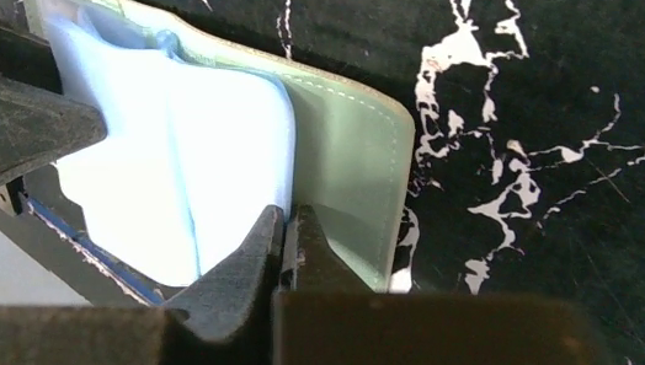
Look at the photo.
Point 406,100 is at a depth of 12.3 centimetres.
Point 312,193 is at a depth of 15.1 centimetres.
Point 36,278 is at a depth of 36.7 centimetres.
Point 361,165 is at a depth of 13.7 centimetres.
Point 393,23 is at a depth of 11.5 centimetres.
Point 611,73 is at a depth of 9.5 centimetres.
